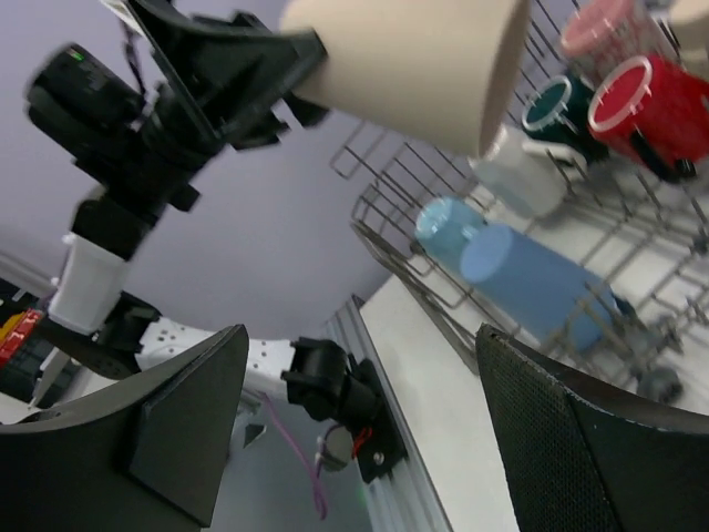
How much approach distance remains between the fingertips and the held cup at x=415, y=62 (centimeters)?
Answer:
The forward distance from the fingertips along the gripper's pointing direction to the held cup at x=415, y=62 is 13 cm.
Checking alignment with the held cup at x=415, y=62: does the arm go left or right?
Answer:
Relative to the gripper, the held cup at x=415, y=62 is on the right.
